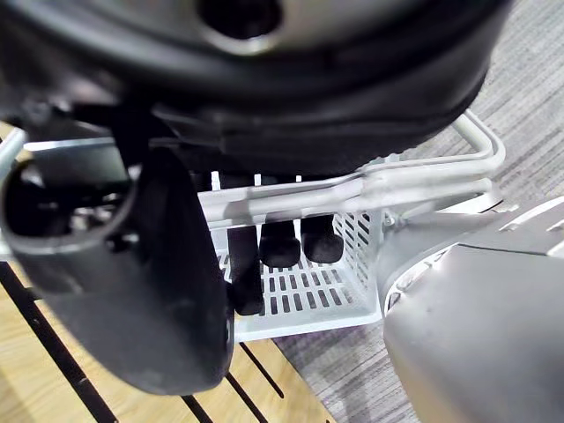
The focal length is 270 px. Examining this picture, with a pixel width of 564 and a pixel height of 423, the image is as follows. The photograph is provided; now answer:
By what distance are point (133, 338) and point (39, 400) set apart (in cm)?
22.9

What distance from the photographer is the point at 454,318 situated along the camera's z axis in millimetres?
105

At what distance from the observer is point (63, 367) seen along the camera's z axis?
21.4cm

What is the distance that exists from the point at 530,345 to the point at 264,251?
0.096 meters

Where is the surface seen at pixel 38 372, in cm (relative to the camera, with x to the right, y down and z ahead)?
(-19.0, 12.0, 19.7)

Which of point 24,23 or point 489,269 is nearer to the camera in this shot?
point 24,23

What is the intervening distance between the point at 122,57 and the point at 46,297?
41mm

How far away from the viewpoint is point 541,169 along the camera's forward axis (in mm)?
554

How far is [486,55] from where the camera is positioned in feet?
0.171

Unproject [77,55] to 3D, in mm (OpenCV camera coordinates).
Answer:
(-30, -23, 37)

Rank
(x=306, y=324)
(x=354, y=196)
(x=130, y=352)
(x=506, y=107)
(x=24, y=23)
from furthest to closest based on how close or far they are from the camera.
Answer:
(x=506, y=107) → (x=306, y=324) → (x=354, y=196) → (x=130, y=352) → (x=24, y=23)

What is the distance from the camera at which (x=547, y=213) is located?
106 mm

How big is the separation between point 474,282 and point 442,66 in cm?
9.1

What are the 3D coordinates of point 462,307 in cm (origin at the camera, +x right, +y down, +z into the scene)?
(6.9, 3.6, 10.4)

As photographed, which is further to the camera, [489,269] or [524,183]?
[524,183]

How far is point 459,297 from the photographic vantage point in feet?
0.353

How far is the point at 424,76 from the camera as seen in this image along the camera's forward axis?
0.049 metres

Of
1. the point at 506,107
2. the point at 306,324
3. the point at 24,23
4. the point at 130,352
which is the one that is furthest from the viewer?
the point at 506,107

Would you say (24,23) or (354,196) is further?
(354,196)

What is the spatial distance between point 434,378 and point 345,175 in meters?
0.087

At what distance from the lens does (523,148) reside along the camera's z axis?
55.9 cm

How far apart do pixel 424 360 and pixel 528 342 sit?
4.0 cm

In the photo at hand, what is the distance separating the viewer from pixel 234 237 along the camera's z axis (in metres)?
0.107
